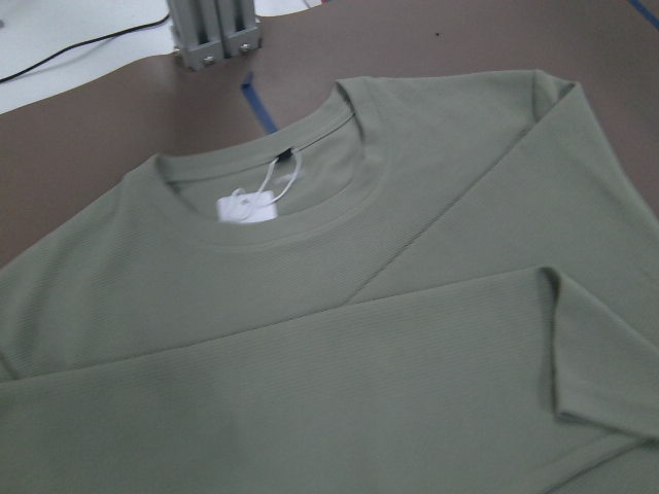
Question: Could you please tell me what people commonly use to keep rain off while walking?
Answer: An umbrella

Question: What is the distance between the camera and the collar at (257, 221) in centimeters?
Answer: 34.9 centimeters.

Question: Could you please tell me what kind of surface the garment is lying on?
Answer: A brown, flat surface

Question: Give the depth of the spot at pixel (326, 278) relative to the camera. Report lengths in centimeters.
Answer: Depth: 33.6 centimeters.

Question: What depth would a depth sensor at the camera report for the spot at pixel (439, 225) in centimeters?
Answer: Somewhere near 35.8 centimeters.

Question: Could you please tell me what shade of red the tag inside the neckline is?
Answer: It's white, not red

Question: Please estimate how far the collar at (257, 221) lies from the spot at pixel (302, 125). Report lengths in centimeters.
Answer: roughly 9.3 centimeters

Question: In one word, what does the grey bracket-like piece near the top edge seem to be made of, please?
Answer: Metal

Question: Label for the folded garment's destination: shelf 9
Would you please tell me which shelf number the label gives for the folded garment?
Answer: The label gives shelf 9.

